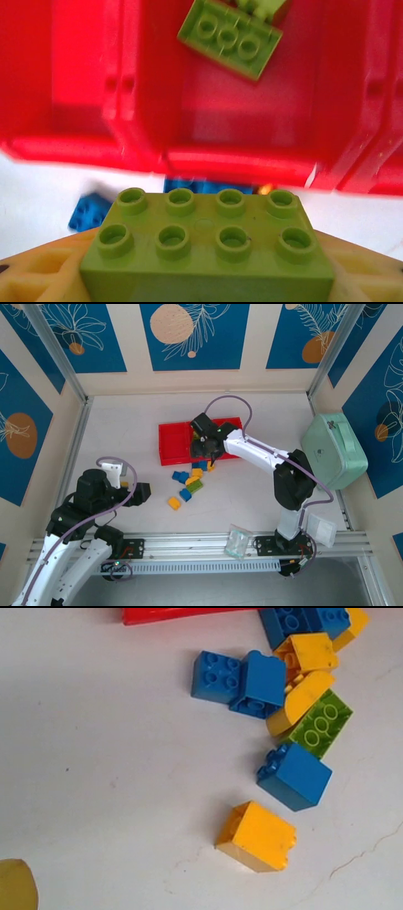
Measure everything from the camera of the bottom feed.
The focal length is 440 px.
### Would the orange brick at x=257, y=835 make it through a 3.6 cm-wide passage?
No

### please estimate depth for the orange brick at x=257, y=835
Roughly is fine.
Depth: 28 cm.

